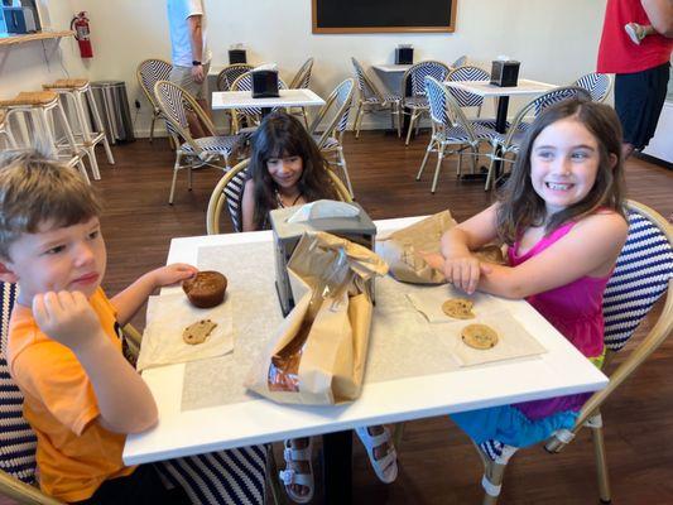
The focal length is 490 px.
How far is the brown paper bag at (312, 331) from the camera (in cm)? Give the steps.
Edge pixels: (346, 238), (290, 405)
Real size ≈ 26.6 cm
Apparent size = sqrt((346 - 290)^2 + (405 - 238)^2) = 176 px
Distance = focal length * real size / apparent size = 490 * 26.6 / 176 = 74.1 cm
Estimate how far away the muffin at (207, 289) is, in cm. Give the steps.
Edge pixels: (182, 287), (227, 287)
Real size ≈ 8.8 cm
Apparent size = 227 - 182 = 45 px
Distance = focal length * real size / apparent size = 490 * 8.8 / 45 = 95.8 cm
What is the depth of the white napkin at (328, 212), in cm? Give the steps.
Edge pixels: (288, 218), (360, 211)
Real size ≈ 13.0 cm
Apparent size = sqrt((360 - 288)^2 + (218 - 211)^2) = 72 px
Distance = focal length * real size / apparent size = 490 * 13.0 / 72 = 88.5 cm
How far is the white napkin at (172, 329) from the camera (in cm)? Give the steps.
Edge pixels: (143, 330), (233, 330)
Real size ≈ 16.0 cm
Apparent size = 233 - 143 = 90 px
Distance = focal length * real size / apparent size = 490 * 16.0 / 90 = 87.1 cm
